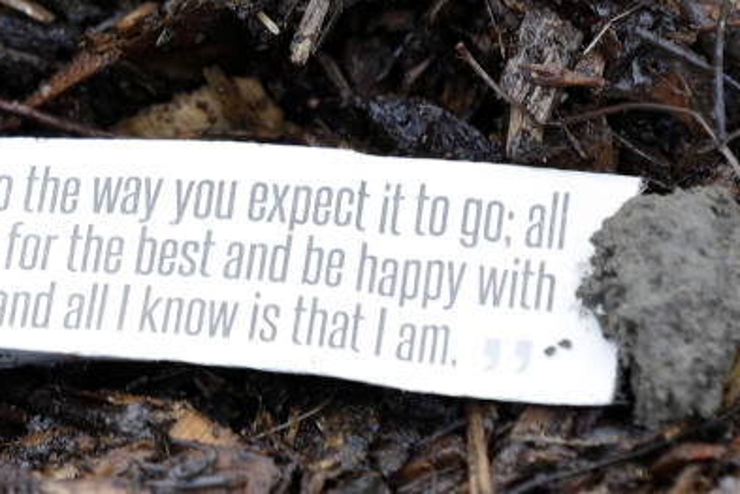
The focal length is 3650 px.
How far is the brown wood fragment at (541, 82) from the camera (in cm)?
53.0
